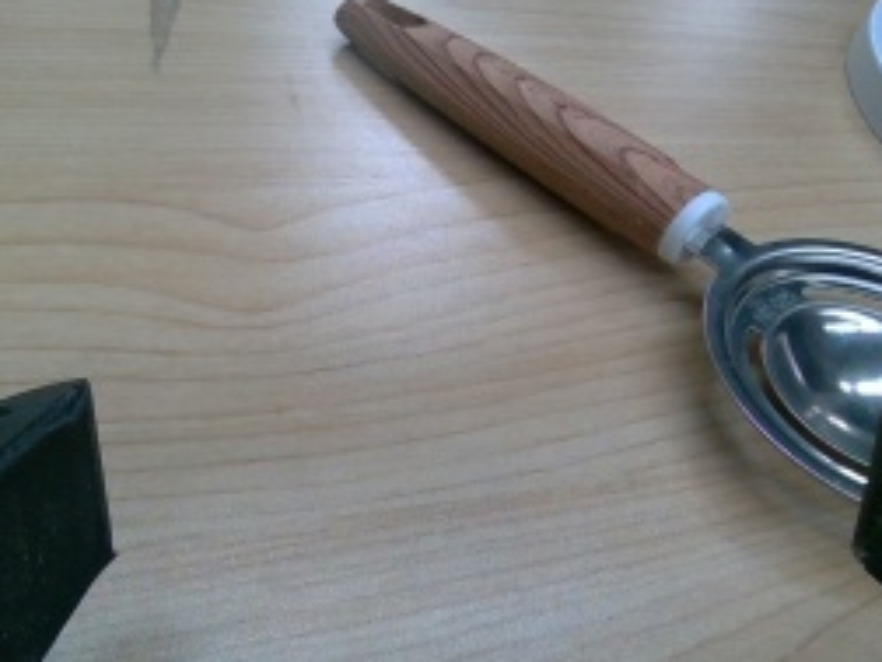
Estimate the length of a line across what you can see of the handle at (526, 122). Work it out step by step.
True size ≈ 2.0 cm
Edge pixels: (506, 155), (551, 84)
Apparent size = √((551 - 506)² + (155 - 84)²) = 84 px
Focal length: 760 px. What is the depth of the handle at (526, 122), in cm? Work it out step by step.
Depth = focal length · true size / apparent size = 760 · 2.0 / 84 = 18.1 cm
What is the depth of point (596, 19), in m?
0.249
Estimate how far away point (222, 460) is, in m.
0.129
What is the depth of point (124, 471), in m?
0.126
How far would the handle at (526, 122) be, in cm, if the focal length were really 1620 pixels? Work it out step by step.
Depth = focal length · true size / apparent size = 1620 · 2.0 / 84 = 38.6 cm
